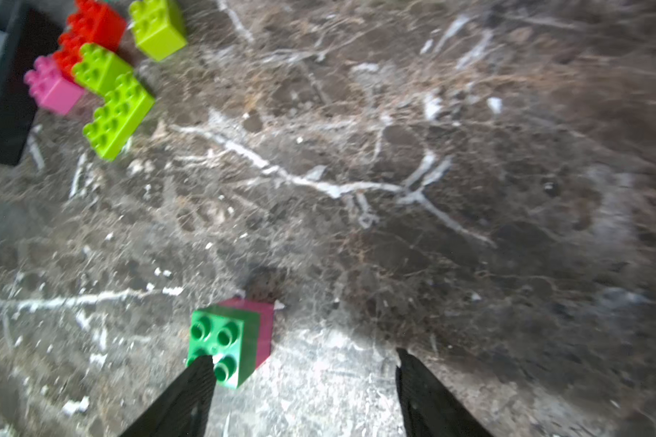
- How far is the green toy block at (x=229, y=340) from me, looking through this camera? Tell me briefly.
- Depth: 0.124 metres.
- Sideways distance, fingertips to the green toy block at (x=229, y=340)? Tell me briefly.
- About 0.038 metres to the left.
